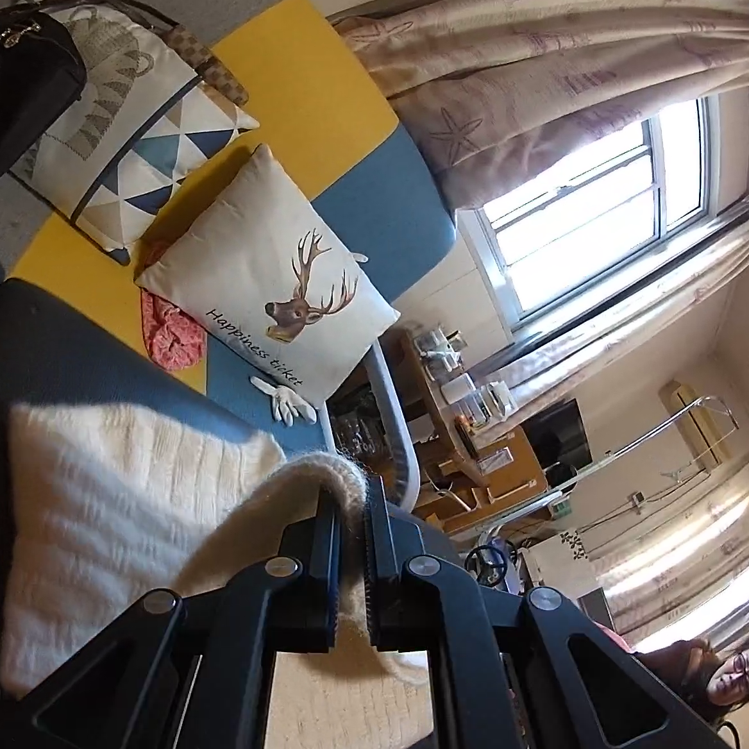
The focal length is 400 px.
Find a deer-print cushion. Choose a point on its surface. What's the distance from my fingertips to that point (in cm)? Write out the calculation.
Where the fingertips would meet: at (345, 490), depth: about 13.1 cm
Deer-print cushion: at (277, 281), depth: about 66.5 cm
Forward = object depth - fingertip depth = 66.5 - 13.1 = 53.4 cm
Right of the fingertips: about -12.0 cm
Down from the fingertips: about -22.0 cm
Total distance = sqrt(forward^2 + right^2 + down^2) = sqrt(53.4^2 + (-12.0)^2 + (-22.0)^2) = 59.0 cm
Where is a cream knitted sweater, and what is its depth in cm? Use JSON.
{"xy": [110, 512], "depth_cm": 15.5}
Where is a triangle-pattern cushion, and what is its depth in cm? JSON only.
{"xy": [142, 133], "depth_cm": 41.4}
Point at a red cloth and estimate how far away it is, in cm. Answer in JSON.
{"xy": [171, 338], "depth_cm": 58.6}
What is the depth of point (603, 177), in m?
1.130
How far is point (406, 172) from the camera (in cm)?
77.5
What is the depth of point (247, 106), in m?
0.533
